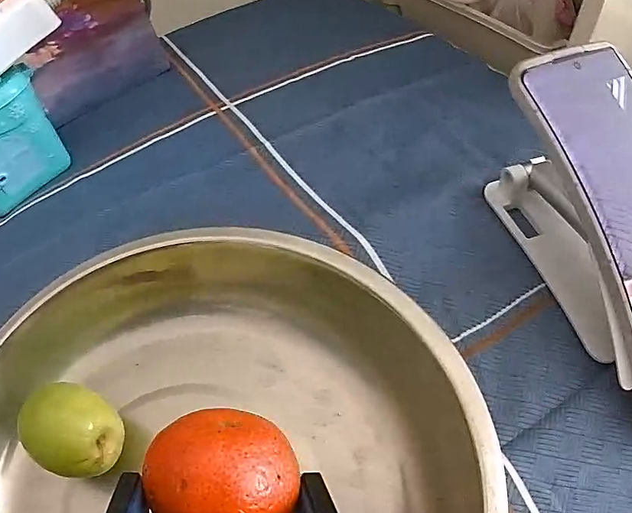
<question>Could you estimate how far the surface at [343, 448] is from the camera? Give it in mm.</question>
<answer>Roughly 170 millimetres from the viewpoint.</answer>
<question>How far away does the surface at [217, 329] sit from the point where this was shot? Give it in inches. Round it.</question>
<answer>Maybe 8 inches.</answer>
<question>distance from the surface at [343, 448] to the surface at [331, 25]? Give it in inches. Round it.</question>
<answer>About 14 inches.</answer>
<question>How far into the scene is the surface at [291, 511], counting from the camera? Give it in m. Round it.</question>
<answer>0.10 metres, roughly.</answer>
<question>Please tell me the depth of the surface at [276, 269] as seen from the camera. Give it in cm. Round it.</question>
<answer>The surface at [276, 269] sits about 20 centimetres away.</answer>
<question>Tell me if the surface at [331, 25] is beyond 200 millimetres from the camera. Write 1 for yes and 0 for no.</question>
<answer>1</answer>
